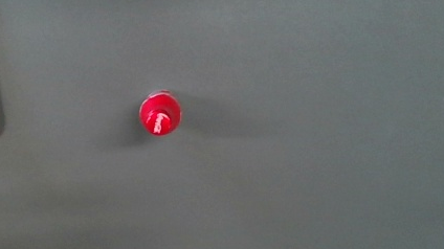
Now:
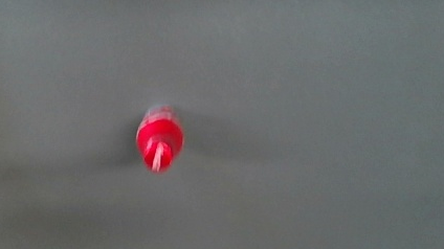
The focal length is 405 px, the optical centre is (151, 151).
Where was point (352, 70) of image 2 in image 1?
[329, 50]
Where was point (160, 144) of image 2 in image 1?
[160, 116]
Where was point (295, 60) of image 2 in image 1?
[278, 43]
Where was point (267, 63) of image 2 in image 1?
[253, 47]
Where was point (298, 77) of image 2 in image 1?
[282, 59]
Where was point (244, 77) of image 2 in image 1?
[233, 61]
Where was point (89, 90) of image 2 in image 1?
[96, 79]
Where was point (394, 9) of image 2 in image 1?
out of view
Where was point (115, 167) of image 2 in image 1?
[121, 148]
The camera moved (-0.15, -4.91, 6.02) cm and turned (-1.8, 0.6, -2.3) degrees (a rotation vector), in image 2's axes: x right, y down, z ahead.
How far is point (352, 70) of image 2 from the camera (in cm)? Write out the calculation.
Match in image 1: (329, 50)
Lens distortion: small
Corrected for the turn = (329, 50) rotated by (1.8, -0.6, 2.3) degrees = (330, 44)
Shift in y = 44 - 70 = -26 px
Pixels from centre = 44 - 151 = -107 px
Depth = (focal length * move down - pixels from centre * move ahead) / shift = (405 * (-4.91) - (-107) * 6.02) / (-26) = (-1988.55 - (-644.14)) / (-26) = -1344.41 / (-26) = 51.7 cm
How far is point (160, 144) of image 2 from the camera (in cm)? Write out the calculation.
Match in image 1: (160, 116)
Lens distortion: small
Corrected for the turn = (160, 116) rotated by (1.8, -0.6, 2.3) degrees = (157, 103)
Shift in y = 103 - 144 = -41 px
Pixels from centre = 103 - 151 = -48 px
Depth = (focal length * move down - pixels from centre * move ahead) / shift = (405 * (-4.91) - (-48) * 6.02) / (-41) = (-1988.55 - (-288.96)) / (-41) = -1699.59 / (-41) = 41.5 cm
